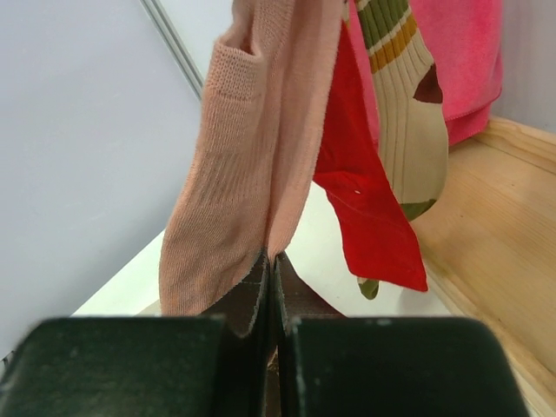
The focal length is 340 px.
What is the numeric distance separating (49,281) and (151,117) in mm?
450

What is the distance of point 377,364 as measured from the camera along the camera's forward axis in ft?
0.103

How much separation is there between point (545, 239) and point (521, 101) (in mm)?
248

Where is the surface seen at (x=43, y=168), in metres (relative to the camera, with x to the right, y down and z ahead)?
(-0.492, -0.087, 0.710)

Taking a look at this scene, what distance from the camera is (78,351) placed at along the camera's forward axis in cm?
3.2

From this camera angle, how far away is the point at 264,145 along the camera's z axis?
0.465 feet

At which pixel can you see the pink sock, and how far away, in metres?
[252,155], 0.139 metres

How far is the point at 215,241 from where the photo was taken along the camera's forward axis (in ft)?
0.469

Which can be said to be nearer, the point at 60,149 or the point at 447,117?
the point at 447,117

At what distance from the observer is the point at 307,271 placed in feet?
1.658

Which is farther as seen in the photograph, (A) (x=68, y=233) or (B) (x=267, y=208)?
(A) (x=68, y=233)

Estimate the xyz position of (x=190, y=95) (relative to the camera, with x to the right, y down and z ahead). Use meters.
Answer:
(-0.236, -0.312, 0.932)

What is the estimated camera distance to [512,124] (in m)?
0.472

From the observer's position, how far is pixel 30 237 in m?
0.707

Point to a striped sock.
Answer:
(408, 113)

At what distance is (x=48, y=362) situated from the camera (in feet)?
0.104

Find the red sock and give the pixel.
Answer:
(373, 225)

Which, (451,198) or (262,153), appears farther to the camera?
(451,198)

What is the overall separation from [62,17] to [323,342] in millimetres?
911

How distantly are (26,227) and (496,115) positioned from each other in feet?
2.924
